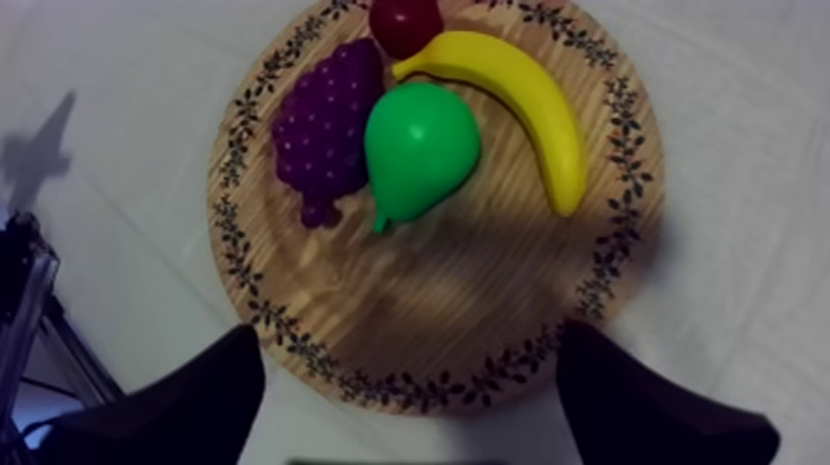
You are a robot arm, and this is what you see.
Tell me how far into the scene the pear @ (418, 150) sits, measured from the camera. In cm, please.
Approx. 25.0 cm.
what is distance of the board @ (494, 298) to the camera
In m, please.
Approx. 0.272 m.
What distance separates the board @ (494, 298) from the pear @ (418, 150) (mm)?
Approx. 94 mm.
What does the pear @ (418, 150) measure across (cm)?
Approx. 6.3 cm.
